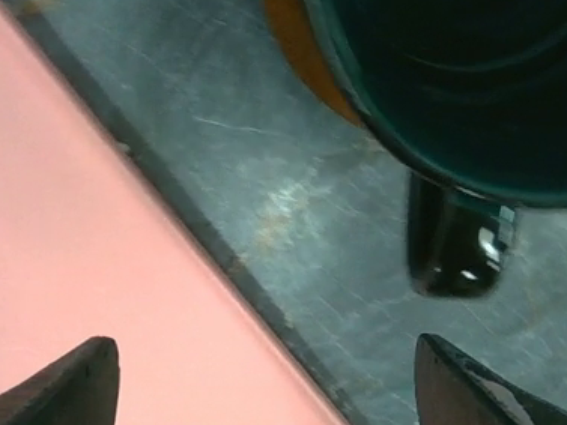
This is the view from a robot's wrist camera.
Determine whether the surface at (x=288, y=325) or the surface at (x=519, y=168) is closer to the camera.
the surface at (x=519, y=168)

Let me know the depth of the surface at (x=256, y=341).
23.9 centimetres

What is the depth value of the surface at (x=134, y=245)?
22.4 centimetres

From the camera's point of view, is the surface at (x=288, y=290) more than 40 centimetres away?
no

